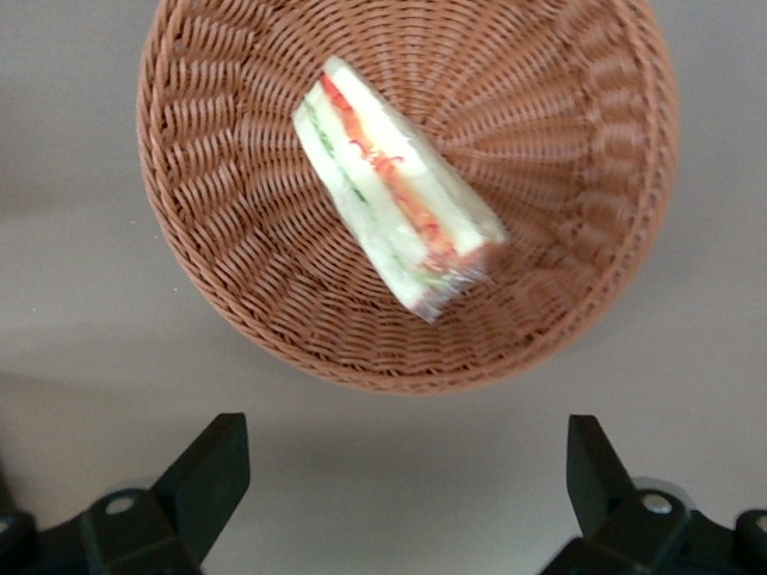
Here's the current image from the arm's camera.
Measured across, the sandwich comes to 2.2 inches.
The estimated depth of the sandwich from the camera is 10.0 inches.
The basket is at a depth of 12.7 inches.
